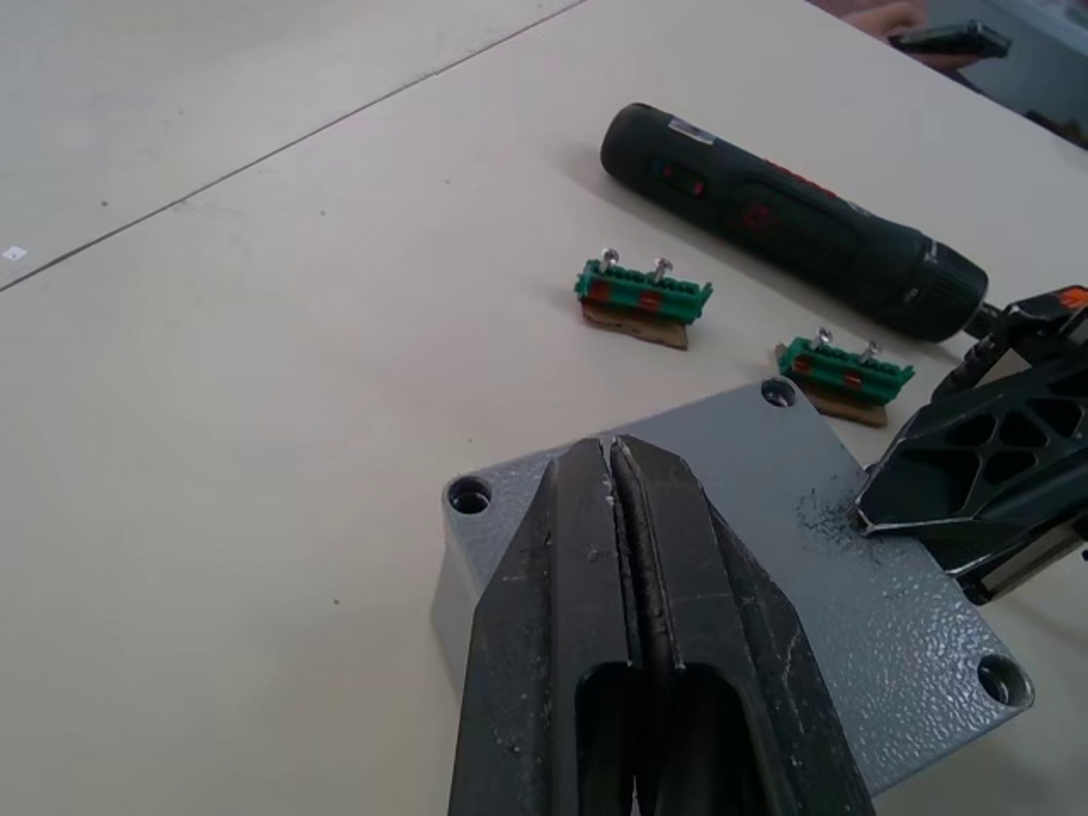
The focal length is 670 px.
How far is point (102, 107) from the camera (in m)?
0.24
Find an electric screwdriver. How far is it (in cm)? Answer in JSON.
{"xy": [893, 272], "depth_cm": 26.7}
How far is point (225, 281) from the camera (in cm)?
20.9
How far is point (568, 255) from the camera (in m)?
0.26
